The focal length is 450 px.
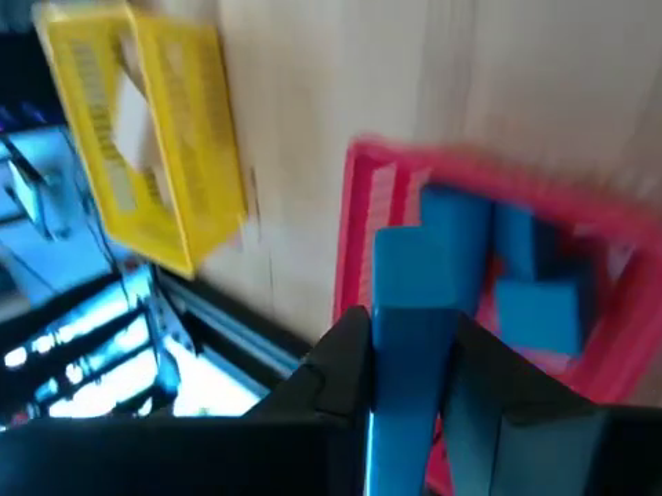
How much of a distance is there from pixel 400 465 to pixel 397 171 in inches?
4.82

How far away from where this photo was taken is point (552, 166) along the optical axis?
176 millimetres

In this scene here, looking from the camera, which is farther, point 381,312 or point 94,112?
point 94,112

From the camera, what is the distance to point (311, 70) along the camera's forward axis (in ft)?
0.790

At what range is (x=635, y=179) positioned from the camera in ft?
0.520

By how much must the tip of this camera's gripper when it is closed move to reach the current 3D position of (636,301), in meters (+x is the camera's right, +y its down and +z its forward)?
(0.098, 0.000, 0.052)

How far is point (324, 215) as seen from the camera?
0.913ft

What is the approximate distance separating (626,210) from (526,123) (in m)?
0.052

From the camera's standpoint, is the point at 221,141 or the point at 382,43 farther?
the point at 221,141

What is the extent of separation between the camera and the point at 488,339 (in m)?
0.085

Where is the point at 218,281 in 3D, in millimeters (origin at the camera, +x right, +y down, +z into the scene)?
(-95, 29, 387)

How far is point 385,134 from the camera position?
226 millimetres

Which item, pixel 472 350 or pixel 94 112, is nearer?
pixel 472 350

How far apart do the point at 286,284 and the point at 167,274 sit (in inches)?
5.51

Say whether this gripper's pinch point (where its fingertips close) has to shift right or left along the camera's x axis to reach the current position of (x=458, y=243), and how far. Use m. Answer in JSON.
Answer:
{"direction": "right", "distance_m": 0.033}

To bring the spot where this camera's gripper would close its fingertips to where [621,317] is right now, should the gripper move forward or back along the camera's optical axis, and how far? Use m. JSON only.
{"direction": "forward", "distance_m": 0.059}

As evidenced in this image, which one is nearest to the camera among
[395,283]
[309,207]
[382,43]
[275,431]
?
[275,431]

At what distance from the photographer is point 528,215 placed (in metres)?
0.161

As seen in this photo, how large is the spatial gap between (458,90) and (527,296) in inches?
3.67

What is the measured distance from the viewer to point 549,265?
0.573ft

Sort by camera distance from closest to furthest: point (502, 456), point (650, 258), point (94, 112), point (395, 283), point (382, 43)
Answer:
point (502, 456), point (395, 283), point (650, 258), point (382, 43), point (94, 112)

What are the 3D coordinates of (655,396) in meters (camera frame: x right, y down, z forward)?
(0.141, 0.065, 0.183)

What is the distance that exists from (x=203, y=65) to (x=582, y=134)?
0.671 ft

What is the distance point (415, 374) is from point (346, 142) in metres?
0.180

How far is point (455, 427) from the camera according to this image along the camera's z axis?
0.078m

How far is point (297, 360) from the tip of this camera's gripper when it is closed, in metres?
0.229

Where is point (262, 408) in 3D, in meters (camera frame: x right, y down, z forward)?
(-0.009, 0.022, 0.062)
